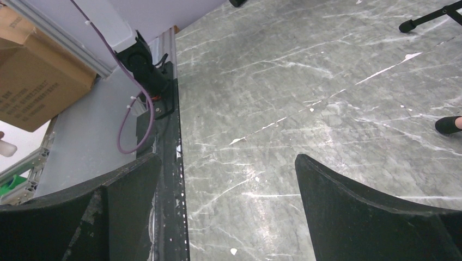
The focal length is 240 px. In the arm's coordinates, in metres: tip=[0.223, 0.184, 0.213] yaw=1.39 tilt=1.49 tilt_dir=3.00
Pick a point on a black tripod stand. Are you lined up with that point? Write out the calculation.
Black tripod stand: pixel (451, 12)
Spot straight below the gripper: (303, 226)
Offset right in the image ~ 0.245 m
Offset up in the image ~ 0.234 m
Image right, in the arm's axes = (cos(yaw), sin(yaw)) = (cos(1.39), sin(1.39)) = (0.180, 0.984)
Image up, in the arm's axes = (-sin(yaw), cos(yaw)) = (-0.984, 0.180)
Move = offset right * image right + offset up * image up = 0.245 * (0.180, 0.984) + 0.234 * (-0.984, 0.180) = (-0.186, 0.283) m
New position = tip + move = (0.223, 0.184) + (-0.186, 0.283) = (0.037, 0.467) m
Distance to move = sqrt((-0.186)**2 + 0.283**2) = 0.339 m
Lined up (within 0.02 m)? 0.339 >= 0.02, so no
